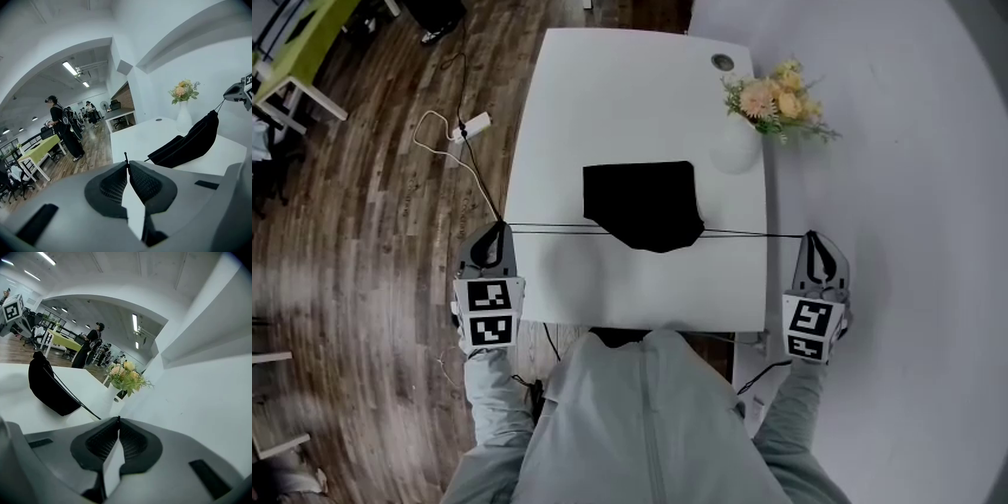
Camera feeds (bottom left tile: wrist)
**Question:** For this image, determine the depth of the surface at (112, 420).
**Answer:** 9.5 cm

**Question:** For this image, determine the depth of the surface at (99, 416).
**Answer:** 29.6 cm

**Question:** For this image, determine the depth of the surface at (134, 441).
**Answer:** 6.9 cm

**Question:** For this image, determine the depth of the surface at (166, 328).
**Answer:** 92.8 cm

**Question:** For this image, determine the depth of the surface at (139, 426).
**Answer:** 7.9 cm

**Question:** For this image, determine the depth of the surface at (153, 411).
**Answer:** 46.2 cm

